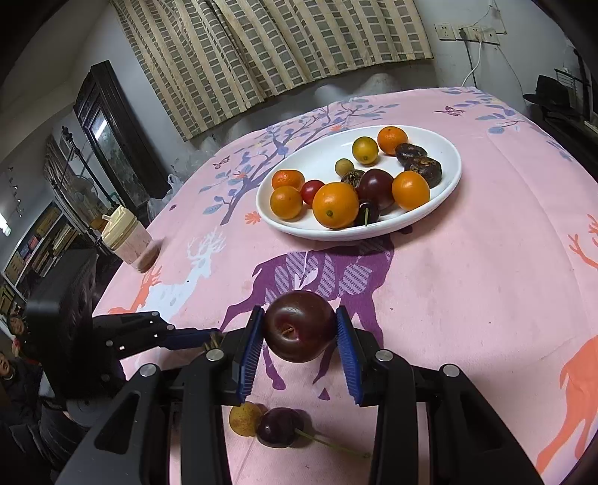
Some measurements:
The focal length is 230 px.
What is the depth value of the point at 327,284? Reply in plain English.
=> Along the camera's viewing axis, the point at 327,284 is 19.4 centimetres out.
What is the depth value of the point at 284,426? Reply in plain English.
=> Along the camera's viewing axis, the point at 284,426 is 10.5 centimetres out.
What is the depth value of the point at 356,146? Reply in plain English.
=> Along the camera's viewing axis, the point at 356,146 is 27.7 centimetres out.
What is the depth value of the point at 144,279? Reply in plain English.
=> Along the camera's viewing axis, the point at 144,279 is 34.5 centimetres out.
